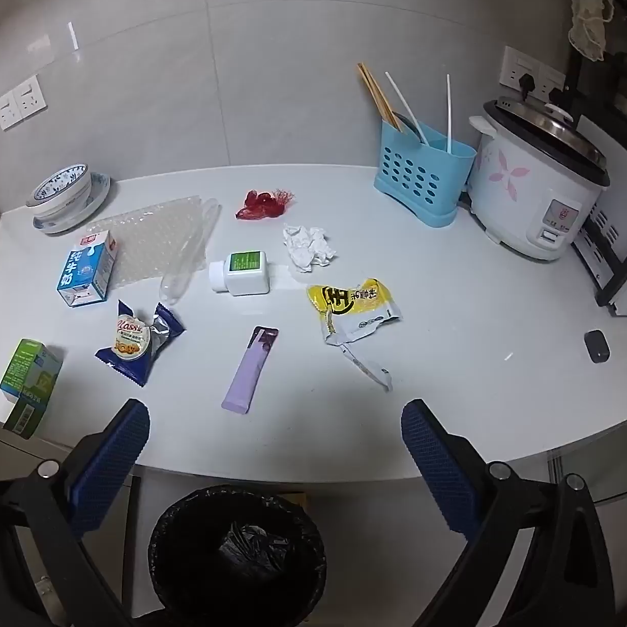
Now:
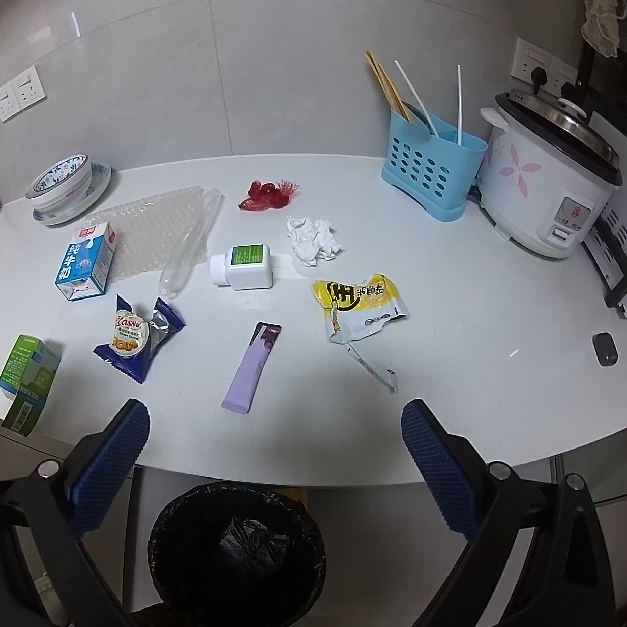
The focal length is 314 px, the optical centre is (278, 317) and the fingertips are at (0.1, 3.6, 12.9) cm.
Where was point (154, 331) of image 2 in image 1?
[155, 335]
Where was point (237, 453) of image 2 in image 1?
[237, 452]
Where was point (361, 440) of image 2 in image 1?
[359, 438]
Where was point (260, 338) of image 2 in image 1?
[258, 341]
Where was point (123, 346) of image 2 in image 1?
[125, 349]
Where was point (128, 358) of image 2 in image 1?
[130, 361]
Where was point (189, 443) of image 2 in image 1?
[189, 443]
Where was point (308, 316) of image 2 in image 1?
[304, 319]
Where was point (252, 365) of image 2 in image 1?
[251, 366]
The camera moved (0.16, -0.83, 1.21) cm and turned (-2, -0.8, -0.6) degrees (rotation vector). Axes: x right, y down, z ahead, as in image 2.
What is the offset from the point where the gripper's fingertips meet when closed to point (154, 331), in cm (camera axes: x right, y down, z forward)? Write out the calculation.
In image 1: (155, 335)
Lens distortion: small
Without the rotation = (155, 335) rotated by (2, 0.8, 0.6) degrees = (160, 323)
Shift in y = 323 - 331 = -8 px, too small to triangulate
Depth by eye ≈ 32.3 cm
Right of the camera ≈ -13.4 cm
Down from the camera ≈ 1.5 cm
Offset = (right, down, depth) - fingertips = (-13.4, 1.5, 32.3) - (0.1, 3.6, 12.9) = (-13.5, -2.1, 19.4) cm
Is that point where the fingertips would close? no
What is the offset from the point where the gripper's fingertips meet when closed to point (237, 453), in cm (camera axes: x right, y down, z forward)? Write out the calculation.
In image 1: (237, 452)
Lens distortion: too large to triangulate
Depth by eye ≈ 27.0 cm
Right of the camera ≈ -3.8 cm
Down from the camera ≈ 12.7 cm
Offset = (right, down, depth) - fingertips = (-3.8, 12.7, 27.0) - (0.1, 3.6, 12.9) = (-3.9, 9.1, 14.1) cm
Is that point where the fingertips would close? no
